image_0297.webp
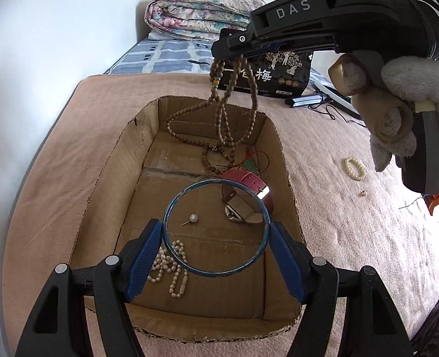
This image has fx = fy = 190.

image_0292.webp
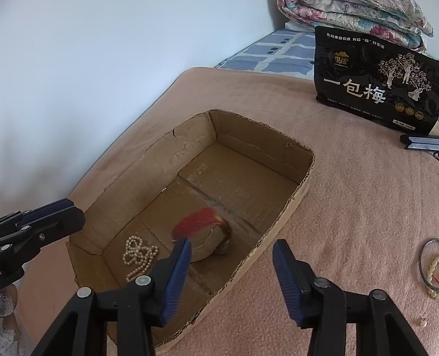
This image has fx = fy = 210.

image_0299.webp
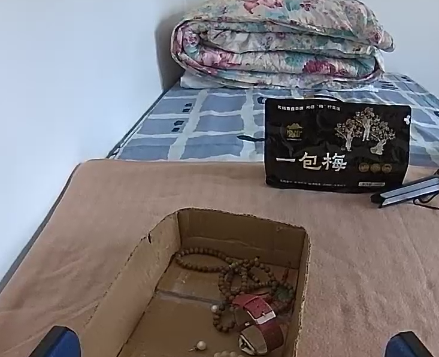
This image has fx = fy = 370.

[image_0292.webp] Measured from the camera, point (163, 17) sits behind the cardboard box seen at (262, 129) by fifteen centimetres.
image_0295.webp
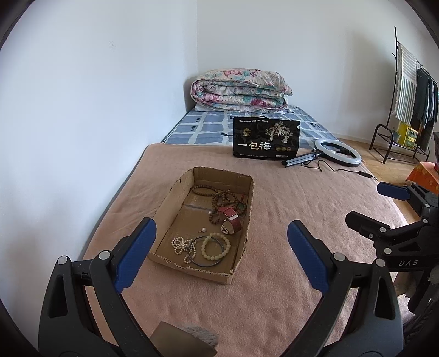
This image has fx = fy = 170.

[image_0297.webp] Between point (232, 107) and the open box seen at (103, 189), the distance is nineteen centimetres.
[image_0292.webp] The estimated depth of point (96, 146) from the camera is thirty-eight centimetres.
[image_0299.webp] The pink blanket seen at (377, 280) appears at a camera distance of forty-one centimetres.
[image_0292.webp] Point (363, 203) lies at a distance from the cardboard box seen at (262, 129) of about fifteen centimetres.
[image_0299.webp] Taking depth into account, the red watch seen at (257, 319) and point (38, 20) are fifty-four centimetres apart.
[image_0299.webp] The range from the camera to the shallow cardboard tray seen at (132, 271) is thirty-seven centimetres.
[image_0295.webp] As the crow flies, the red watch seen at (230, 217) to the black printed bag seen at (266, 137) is thirty-five centimetres.
